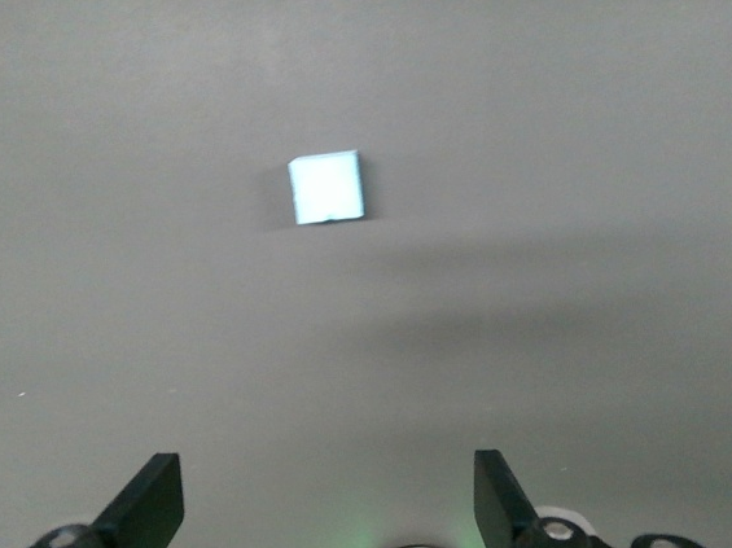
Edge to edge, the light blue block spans 2.5in.
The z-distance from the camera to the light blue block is 18.6in.
